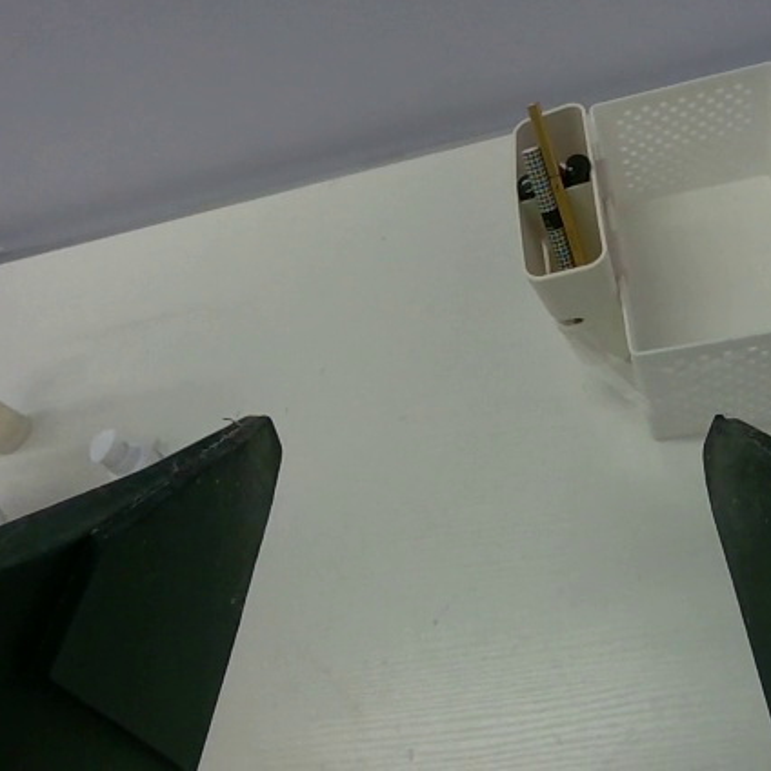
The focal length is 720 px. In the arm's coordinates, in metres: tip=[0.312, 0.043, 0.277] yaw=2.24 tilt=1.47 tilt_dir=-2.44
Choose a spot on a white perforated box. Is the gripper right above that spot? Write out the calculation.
White perforated box: at (750, 302)
Where the gripper would land: (643, 671)
Error right in the image ≈ 0.094 m
Error up in the image ≈ 0.217 m
Image right, in the arm's axes = (cos(yaw), sin(yaw)) = (cos(2.24), sin(2.24)) = (-0.620, 0.784)
Image up, in the arm's axes = (-sin(yaw), cos(yaw)) = (-0.784, -0.620)
Move = error right × image right + error up × image up = 0.094 × (-0.620, 0.784) + 0.217 × (-0.784, -0.620) = (-0.228, -0.061) m
Goal = tip + move = (0.312, 0.043) + (-0.228, -0.061) = (0.084, -0.018) m
Length of the move = √((-0.228)² + (-0.061)²) = 0.236 m
Lined up (within 0.02 m)? 0.236 ≥ 0.02, so no
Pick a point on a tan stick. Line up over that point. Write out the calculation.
Tan stick: at (535, 108)
Where the gripper would land: (643, 671)
Error right in the image ≈ -0.010 m
Error up in the image ≈ 0.258 m
Image right, in the arm's axes = (cos(yaw), sin(yaw)) = (cos(2.24), sin(2.24)) = (-0.620, 0.784)
Image up, in the arm's axes = (-sin(yaw), cos(yaw)) = (-0.784, -0.620)
Move = error right × image right + error up × image up = -0.010 × (-0.620, 0.784) + 0.258 × (-0.784, -0.620) = (-0.196, -0.168) m
Goal = tip + move = (0.312, 0.043) + (-0.196, -0.168) = (0.116, -0.125) m
Length of the move = √((-0.196)² + (-0.168)²) = 0.258 m
Already lined up (within 0.02 m)? 0.258 ≥ 0.02, so no
